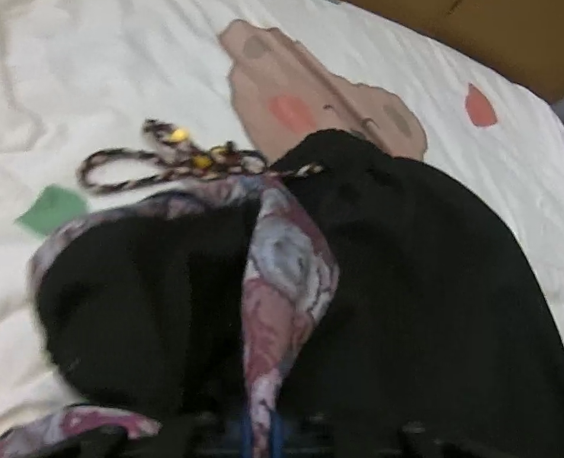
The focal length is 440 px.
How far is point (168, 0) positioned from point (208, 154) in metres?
0.179

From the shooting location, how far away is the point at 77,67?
279 mm

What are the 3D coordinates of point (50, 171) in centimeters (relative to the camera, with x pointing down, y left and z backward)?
(-4.0, 14.3, -24.1)

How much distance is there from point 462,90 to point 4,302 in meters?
0.510

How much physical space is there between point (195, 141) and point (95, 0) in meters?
0.177

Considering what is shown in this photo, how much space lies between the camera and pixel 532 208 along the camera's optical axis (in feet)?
1.438

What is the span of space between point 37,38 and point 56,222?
164 millimetres

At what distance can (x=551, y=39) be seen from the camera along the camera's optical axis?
47.3 cm

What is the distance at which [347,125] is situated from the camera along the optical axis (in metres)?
0.356

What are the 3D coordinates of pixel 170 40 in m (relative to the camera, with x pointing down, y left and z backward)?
(-0.158, 0.088, -0.325)

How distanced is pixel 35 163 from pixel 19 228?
46 millimetres

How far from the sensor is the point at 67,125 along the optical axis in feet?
0.847

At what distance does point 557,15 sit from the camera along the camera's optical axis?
433mm

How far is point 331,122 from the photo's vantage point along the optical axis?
350 millimetres

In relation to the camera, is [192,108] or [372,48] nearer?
[192,108]

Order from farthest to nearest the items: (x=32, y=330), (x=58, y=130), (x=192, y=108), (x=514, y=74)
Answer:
(x=514, y=74) > (x=192, y=108) > (x=58, y=130) > (x=32, y=330)

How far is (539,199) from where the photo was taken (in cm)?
45.2

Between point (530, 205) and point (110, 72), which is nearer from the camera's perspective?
point (110, 72)

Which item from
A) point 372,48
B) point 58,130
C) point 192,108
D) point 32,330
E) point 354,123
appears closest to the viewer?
point 32,330

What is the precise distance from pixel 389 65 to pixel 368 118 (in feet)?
0.348

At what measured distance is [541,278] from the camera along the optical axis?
1.261ft

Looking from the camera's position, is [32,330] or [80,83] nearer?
[32,330]

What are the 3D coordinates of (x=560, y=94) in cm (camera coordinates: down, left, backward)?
(-22.7, -43.4, -55.6)
